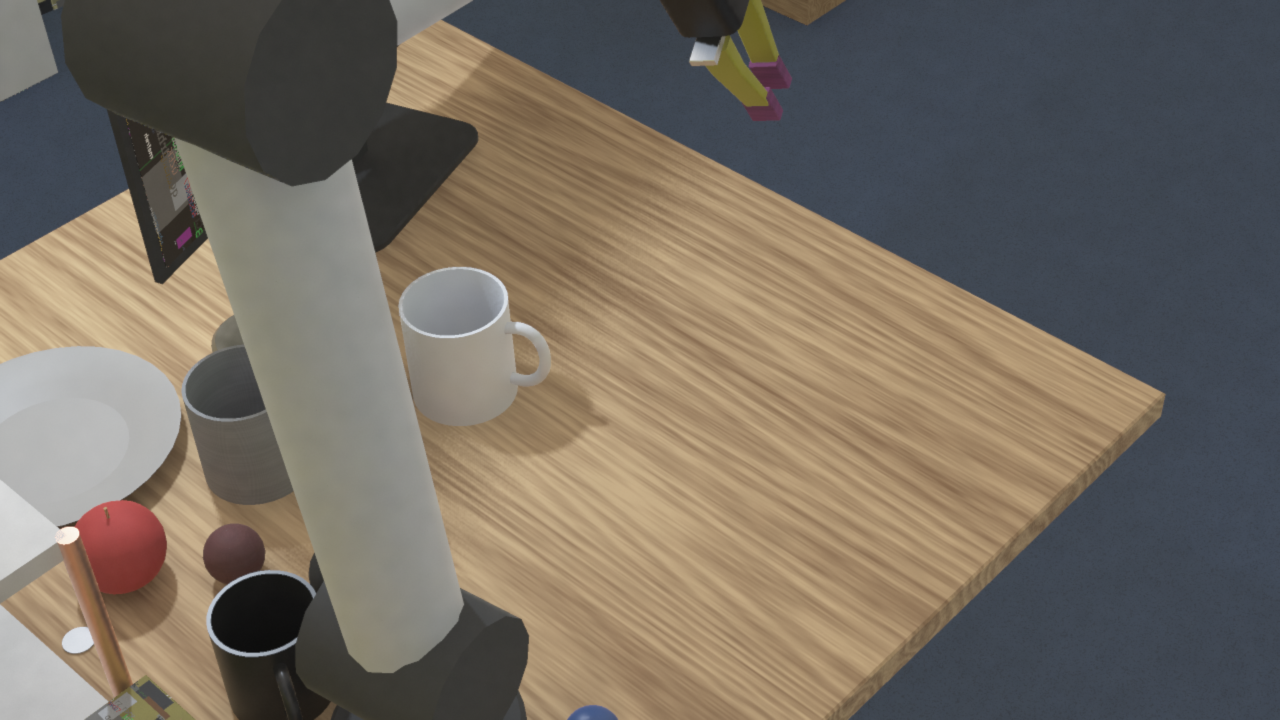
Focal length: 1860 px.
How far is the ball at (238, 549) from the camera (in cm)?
141.0
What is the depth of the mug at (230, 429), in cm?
151.4
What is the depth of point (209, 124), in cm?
84.1
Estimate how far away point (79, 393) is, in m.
1.613
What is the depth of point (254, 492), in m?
1.505
